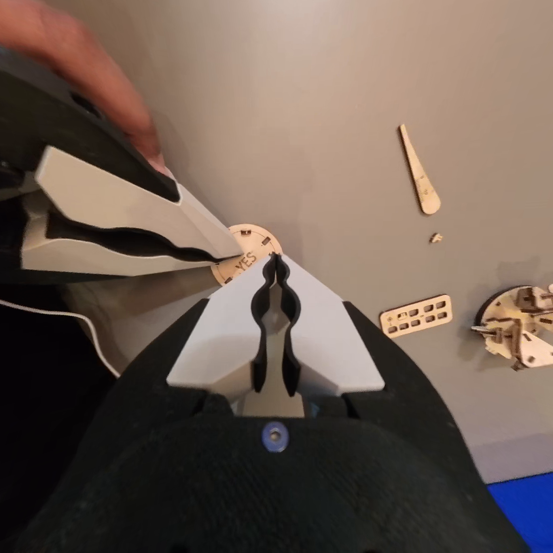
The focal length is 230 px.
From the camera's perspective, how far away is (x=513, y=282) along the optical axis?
177 millimetres

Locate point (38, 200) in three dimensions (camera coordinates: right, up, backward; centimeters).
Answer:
(-10.2, 3.3, -10.0)

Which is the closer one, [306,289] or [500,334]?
[306,289]

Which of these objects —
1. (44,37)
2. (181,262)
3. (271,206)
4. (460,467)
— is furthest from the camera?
(271,206)

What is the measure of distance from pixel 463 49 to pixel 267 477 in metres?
0.216

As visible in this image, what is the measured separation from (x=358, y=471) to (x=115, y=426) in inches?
2.16

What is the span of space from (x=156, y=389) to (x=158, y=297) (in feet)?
0.423

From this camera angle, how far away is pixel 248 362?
0.228 ft

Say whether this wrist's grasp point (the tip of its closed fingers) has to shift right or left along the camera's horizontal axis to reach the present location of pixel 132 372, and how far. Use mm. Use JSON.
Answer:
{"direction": "left", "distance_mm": 41}

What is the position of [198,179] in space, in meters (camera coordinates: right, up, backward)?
(-0.051, 0.063, -0.151)

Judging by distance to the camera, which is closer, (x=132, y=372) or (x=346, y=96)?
(x=132, y=372)

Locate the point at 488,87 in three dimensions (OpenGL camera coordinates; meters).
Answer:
(0.125, 0.111, -0.137)

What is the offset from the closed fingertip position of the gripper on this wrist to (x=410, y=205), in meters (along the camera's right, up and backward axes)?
(0.091, 0.034, -0.005)

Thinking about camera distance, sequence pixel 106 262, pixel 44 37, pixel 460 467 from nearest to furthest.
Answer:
1. pixel 460 467
2. pixel 44 37
3. pixel 106 262

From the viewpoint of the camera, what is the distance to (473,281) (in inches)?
6.96

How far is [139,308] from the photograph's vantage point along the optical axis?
0.590 ft

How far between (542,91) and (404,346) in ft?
0.607

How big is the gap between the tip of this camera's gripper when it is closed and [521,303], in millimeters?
183

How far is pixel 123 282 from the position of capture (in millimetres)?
172

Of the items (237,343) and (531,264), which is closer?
(237,343)

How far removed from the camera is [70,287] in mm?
173

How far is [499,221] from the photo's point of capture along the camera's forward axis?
162 millimetres

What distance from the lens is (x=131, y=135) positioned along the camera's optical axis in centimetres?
10.2

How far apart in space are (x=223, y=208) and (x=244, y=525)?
0.150m

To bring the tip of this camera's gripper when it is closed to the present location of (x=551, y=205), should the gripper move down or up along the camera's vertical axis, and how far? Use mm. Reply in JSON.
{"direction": "up", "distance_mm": 34}

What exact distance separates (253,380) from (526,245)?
21.8 cm

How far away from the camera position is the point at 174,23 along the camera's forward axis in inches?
4.93
